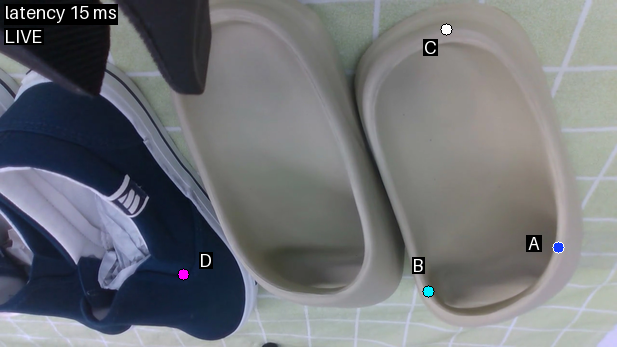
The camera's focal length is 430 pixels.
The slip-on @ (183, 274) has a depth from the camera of 13.0 in.
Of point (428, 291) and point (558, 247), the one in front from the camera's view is point (558, 247).
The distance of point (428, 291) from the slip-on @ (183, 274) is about 7.2 in.
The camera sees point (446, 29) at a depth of 8.5 in.
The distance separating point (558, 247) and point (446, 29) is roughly 5.5 in.
